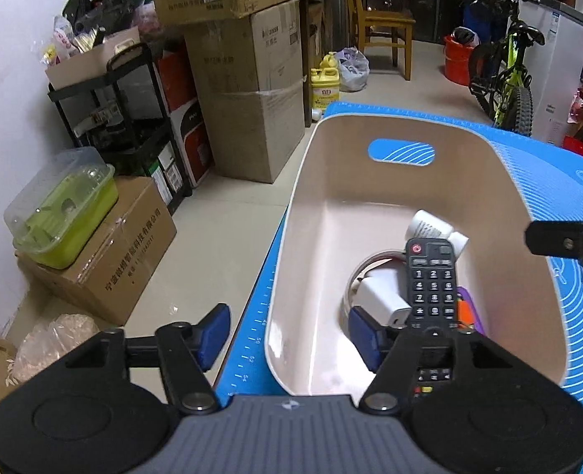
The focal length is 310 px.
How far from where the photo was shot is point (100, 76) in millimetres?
622

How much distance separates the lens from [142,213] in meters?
0.838

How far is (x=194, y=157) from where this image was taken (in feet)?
3.701

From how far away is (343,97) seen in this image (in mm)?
1630

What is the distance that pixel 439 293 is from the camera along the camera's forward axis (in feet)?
0.805

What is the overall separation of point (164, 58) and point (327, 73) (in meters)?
0.871

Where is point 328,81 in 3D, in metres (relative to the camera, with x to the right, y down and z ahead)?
(0.181, -0.764, 1.383)

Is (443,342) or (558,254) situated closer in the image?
(443,342)

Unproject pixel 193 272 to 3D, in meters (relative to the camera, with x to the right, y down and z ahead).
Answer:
(-0.301, 0.110, 0.917)

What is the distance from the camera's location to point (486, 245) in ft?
0.930

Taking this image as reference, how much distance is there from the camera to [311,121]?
4.608 ft

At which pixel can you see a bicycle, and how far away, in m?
[507, 73], 0.809 m

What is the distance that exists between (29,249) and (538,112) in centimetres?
214.0

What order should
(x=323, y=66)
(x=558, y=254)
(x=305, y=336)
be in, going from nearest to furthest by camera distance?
(x=558, y=254), (x=305, y=336), (x=323, y=66)

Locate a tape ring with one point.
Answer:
(355,275)

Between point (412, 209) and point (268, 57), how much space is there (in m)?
0.745

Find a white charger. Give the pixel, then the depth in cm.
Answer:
[382, 298], 24.6 cm

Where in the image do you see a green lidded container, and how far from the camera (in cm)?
[62, 210], 68.0 cm

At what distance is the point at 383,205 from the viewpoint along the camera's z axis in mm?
394

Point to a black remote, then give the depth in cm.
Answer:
[432, 281], 25.0 cm

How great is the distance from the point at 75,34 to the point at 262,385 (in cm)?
107.6

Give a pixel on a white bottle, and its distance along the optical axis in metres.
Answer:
(432, 227), 0.286 metres

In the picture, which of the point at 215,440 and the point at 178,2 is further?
the point at 178,2
